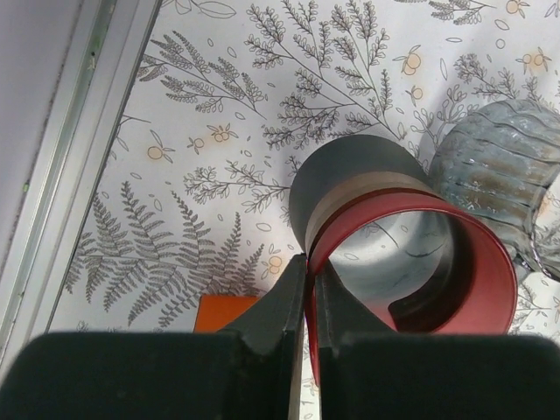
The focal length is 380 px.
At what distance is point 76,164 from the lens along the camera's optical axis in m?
0.244

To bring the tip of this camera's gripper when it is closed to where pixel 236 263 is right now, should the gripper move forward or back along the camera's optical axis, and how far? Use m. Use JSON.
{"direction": "forward", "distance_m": 0.117}

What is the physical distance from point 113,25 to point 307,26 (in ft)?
0.364

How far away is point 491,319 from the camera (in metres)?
0.136

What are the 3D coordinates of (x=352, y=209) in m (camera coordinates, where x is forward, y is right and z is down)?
(0.134, 0.026, 0.000)

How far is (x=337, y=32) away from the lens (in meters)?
0.227

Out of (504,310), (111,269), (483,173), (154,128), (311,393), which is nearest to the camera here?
(311,393)

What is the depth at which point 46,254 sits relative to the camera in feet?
0.856

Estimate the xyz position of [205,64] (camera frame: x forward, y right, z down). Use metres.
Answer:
(0.228, -0.043, -0.086)

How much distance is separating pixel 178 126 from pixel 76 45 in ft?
0.229

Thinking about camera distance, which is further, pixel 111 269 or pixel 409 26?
pixel 111 269

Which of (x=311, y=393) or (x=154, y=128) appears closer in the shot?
(x=311, y=393)

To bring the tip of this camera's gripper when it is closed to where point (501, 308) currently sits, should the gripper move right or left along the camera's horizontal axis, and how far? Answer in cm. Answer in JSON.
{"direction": "right", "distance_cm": 7.0}

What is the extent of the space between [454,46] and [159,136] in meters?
0.195

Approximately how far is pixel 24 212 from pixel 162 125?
0.363 ft

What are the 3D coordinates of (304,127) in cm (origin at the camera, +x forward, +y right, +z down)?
(24.2, 1.6, -5.3)

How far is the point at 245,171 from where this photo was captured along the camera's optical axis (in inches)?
9.74

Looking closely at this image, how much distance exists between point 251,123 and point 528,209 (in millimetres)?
166

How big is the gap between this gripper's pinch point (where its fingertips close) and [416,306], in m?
0.055

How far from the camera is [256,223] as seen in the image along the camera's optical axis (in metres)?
0.258

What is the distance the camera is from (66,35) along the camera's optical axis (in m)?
0.227

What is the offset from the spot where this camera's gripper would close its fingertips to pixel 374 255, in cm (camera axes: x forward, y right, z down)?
(8.9, 4.8, 0.9)

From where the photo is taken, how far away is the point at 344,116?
0.241 metres

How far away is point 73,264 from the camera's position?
25.9cm

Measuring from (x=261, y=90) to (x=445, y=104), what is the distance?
123 mm

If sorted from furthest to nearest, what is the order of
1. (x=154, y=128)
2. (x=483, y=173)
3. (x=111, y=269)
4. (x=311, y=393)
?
1. (x=111, y=269)
2. (x=154, y=128)
3. (x=483, y=173)
4. (x=311, y=393)

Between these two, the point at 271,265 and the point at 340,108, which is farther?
the point at 271,265
